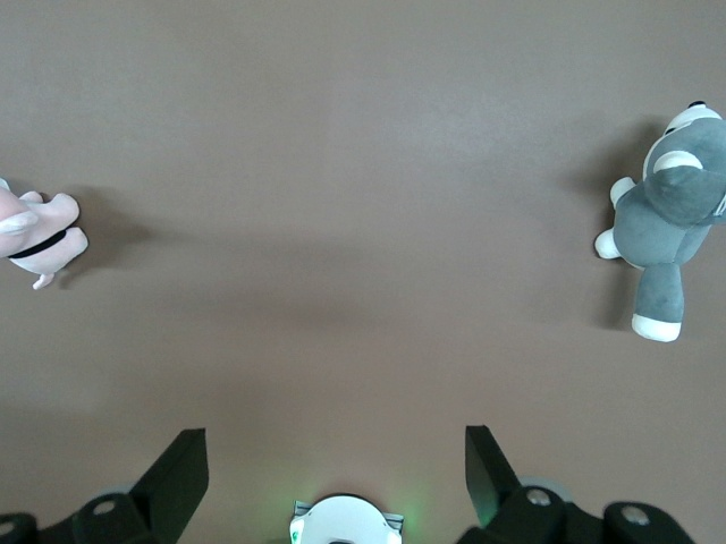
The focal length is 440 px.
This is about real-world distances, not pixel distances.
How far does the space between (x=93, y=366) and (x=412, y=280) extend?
527mm

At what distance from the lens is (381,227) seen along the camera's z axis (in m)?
0.63

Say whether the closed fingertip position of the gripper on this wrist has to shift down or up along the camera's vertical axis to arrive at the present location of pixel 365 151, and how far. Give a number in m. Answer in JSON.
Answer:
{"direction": "up", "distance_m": 0.229}

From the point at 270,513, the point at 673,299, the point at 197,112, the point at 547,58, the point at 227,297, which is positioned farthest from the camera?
the point at 270,513

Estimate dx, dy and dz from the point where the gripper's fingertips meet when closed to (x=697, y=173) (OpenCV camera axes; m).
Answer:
(0.354, -0.163, 0.286)

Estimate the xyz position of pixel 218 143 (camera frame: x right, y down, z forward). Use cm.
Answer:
(-20.7, -18.3, 61.3)

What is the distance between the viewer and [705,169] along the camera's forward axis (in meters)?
0.45

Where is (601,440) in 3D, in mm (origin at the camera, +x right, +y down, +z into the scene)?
(367, 260, 677)

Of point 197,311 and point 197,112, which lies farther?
point 197,311

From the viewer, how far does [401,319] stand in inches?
25.78

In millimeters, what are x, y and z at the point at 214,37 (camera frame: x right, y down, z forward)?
(-202, -316, 583)

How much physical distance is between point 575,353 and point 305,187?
0.47 m

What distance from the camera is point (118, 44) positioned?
0.59 metres

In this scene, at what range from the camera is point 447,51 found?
57.3 centimetres

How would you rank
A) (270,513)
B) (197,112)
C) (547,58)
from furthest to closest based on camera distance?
(270,513)
(197,112)
(547,58)

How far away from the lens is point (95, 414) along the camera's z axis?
0.72m

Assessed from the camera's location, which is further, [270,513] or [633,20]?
[270,513]

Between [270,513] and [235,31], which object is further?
[270,513]

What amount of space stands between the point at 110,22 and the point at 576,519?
738 mm

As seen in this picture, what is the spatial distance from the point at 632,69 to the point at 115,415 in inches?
36.25

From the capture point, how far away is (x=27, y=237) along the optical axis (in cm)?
56.2

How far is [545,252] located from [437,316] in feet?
0.59

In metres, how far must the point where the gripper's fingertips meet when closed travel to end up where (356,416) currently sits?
0.56

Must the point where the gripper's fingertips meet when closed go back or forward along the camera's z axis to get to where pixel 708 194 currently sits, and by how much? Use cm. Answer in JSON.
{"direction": "forward", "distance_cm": 29.2}

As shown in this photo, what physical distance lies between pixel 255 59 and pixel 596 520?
0.63 m

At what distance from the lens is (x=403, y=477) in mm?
712

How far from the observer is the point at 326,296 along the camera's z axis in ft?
2.14
